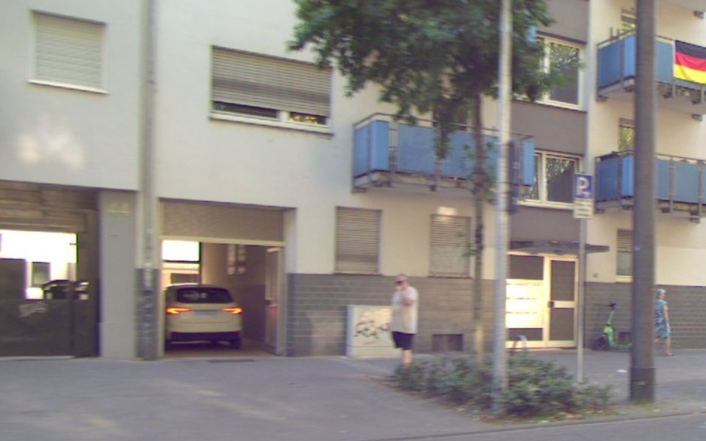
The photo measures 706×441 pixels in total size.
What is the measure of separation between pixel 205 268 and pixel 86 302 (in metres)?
10.2

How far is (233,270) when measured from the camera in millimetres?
20492

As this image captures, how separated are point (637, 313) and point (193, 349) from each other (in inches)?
360

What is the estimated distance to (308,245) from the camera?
15637 millimetres

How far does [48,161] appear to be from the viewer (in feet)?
45.7

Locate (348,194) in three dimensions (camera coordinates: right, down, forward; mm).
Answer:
(-68, -519, 16033)

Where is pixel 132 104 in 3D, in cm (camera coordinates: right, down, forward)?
(-390, -198, 1457)

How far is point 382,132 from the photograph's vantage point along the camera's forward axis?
49.0 ft

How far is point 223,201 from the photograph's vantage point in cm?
1554

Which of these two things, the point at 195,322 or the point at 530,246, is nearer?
the point at 195,322

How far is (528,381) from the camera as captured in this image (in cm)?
1072

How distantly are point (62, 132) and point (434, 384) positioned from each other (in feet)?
25.9

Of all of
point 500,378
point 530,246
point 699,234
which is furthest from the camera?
point 699,234

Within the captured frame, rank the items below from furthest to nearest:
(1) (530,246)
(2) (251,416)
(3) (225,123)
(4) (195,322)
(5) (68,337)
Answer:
(1) (530,246) → (4) (195,322) → (3) (225,123) → (5) (68,337) → (2) (251,416)

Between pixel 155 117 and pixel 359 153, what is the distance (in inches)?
151

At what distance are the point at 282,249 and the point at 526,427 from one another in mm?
8452

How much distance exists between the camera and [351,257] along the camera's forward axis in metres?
16.1

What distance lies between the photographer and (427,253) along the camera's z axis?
16712mm

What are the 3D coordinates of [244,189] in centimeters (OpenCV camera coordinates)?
(-208, -55, 1525)

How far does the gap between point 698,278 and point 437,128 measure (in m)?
11.0

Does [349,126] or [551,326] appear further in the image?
[551,326]

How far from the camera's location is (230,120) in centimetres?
1528

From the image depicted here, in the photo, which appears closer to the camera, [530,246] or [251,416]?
[251,416]
